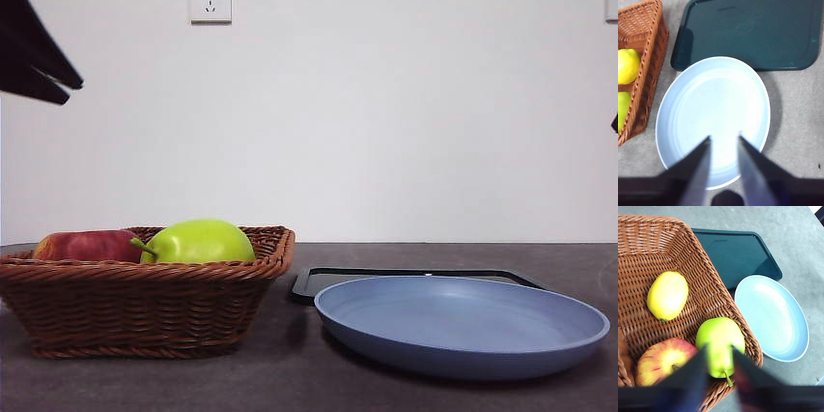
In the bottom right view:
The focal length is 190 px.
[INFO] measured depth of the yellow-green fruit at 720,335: 10.0in
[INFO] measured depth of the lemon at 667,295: 10.4in
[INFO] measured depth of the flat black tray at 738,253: 19.1in
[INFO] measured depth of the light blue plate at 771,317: 17.3in
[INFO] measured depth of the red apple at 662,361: 8.3in
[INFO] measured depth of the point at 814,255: 27.8in
